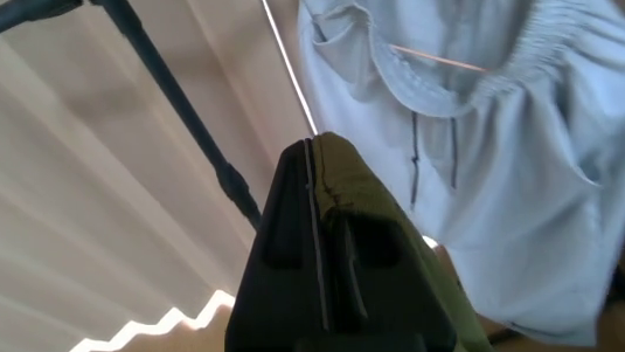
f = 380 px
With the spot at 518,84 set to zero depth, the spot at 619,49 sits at -57 millimeters.
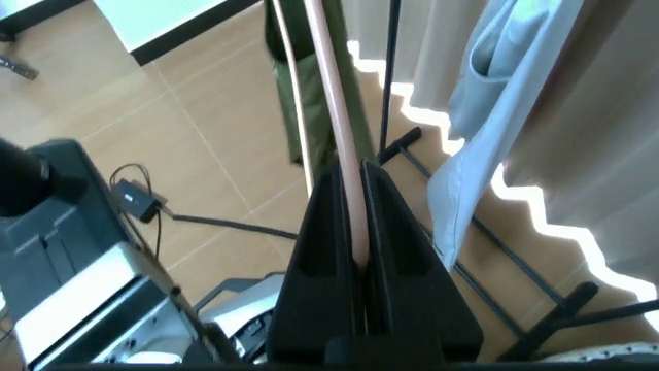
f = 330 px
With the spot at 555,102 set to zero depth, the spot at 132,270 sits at -443 millimeters.
